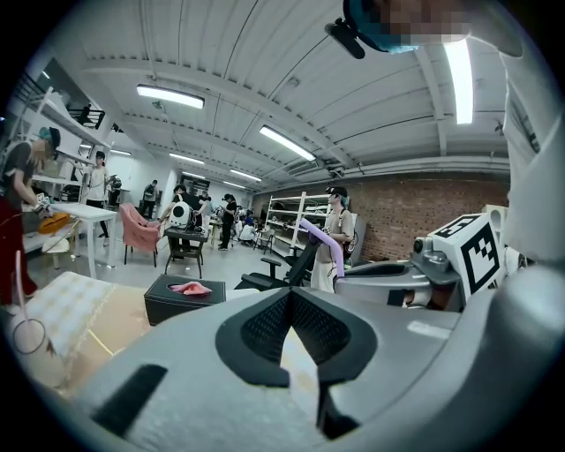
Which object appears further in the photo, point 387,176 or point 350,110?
point 387,176

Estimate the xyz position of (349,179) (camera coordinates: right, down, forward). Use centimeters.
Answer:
(160.1, -115.4, 313.5)

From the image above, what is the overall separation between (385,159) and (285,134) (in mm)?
2267

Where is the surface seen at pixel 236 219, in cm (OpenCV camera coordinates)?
(-141.7, -15.4, 363.9)

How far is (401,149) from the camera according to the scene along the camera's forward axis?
189.0cm

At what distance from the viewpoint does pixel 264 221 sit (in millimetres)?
4890

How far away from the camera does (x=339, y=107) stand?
152.4 centimetres

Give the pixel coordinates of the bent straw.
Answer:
(335,248)

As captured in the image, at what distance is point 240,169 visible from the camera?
4811 millimetres

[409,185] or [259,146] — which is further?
[259,146]

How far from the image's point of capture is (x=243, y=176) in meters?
4.983

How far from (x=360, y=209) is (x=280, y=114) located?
248.0cm

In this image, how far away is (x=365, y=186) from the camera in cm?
272.8

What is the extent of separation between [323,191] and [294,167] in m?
1.138

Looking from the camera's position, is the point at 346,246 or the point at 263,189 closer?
the point at 346,246

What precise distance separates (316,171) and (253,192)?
290.4 centimetres

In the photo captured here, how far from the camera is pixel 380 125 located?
1.596 meters

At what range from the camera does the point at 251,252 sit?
3859 mm
